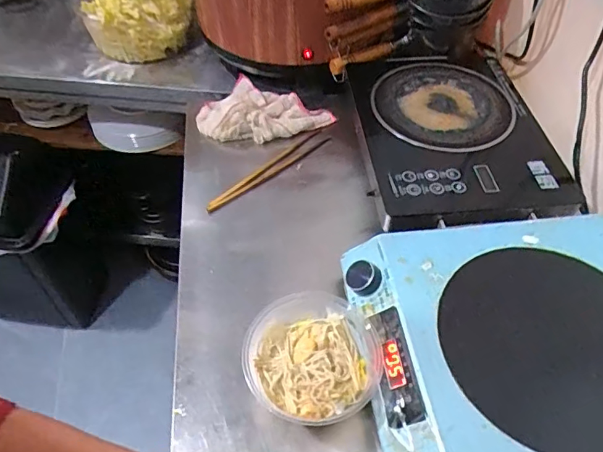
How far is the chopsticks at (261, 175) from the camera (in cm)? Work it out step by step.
Endpoints: (206, 208), (322, 131)
Real size ≈ 22.4 cm
Size in the image = sqrt((322 - 206)^2 + (208 - 131)^2) = 139 px
Focal length ≈ 490 px
Depth = focal length * real size / size in the image = 490 * 22.4 / 139 = 79.0 cm
